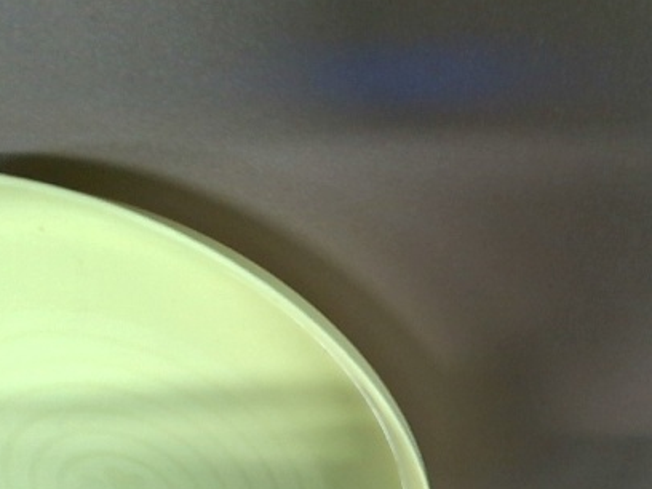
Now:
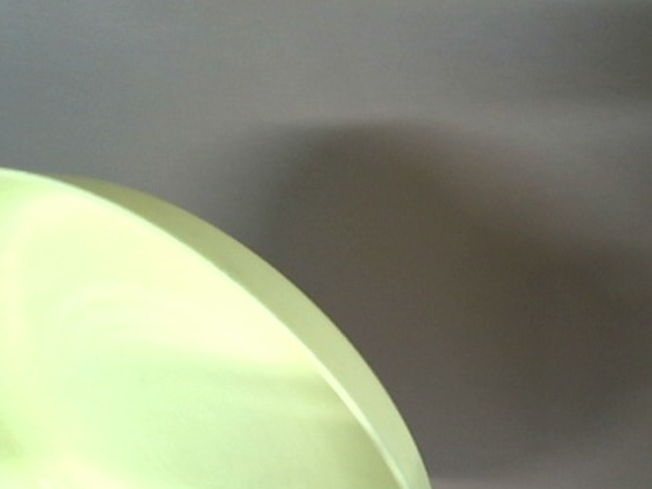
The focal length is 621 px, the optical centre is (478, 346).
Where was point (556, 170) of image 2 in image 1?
out of view
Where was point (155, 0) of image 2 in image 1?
out of view
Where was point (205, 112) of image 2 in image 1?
out of view
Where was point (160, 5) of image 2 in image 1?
out of view
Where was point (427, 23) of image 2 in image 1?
out of view
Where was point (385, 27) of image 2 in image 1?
out of view
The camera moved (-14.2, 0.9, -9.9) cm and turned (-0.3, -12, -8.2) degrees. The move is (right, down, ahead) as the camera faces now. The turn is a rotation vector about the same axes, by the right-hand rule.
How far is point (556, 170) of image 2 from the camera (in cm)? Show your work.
Same point in image 1: out of view, so can't triangulate
Estimated depth ≈ 24.7 cm
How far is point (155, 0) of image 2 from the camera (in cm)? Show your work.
Same point in image 1: out of view, so can't triangulate
Estimated depth ≈ 25.8 cm
